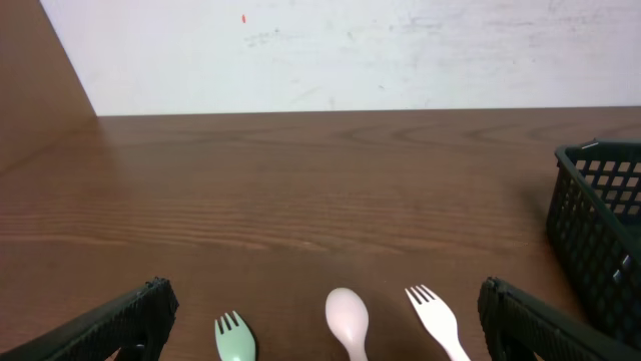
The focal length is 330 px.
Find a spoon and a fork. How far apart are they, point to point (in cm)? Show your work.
Spoon: at (346, 310), depth ≈ 26.1 cm
Fork: at (437, 317), depth ≈ 25.4 cm
Offset in the image plane ≈ 7.1 cm
Depth offset = 26.1 − 25.4 = 0.7 cm
Distance = √(offset in the image plane² + depth offset²) = √(7.1² + 0.7²) = 7.1 cm
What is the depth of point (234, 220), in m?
0.373
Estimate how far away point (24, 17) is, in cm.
52.5
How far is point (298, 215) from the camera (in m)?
0.375
